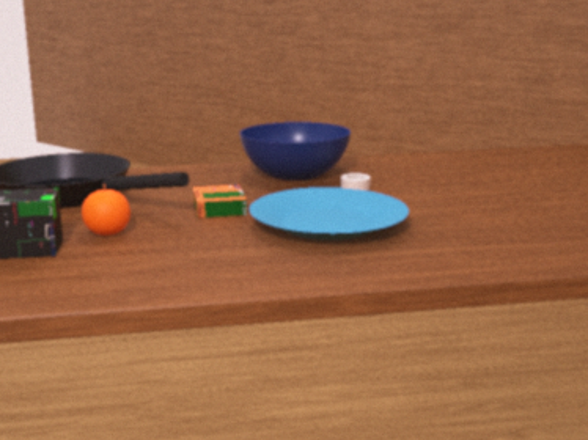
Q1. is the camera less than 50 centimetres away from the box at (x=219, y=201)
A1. No.

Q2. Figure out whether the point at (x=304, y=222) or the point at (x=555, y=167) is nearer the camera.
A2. The point at (x=304, y=222).

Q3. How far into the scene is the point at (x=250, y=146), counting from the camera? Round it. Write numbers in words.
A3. One hundred twenty-nine centimetres.

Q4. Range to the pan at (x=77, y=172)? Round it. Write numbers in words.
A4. One hundred thirty-four centimetres.

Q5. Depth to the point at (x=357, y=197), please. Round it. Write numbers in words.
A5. One hundred sixteen centimetres.

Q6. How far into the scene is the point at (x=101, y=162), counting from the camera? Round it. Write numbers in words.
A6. One hundred thirty-four centimetres.

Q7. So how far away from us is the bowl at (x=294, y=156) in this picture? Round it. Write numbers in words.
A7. One hundred twenty-six centimetres.

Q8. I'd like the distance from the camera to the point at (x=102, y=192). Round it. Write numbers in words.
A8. One hundred three centimetres.

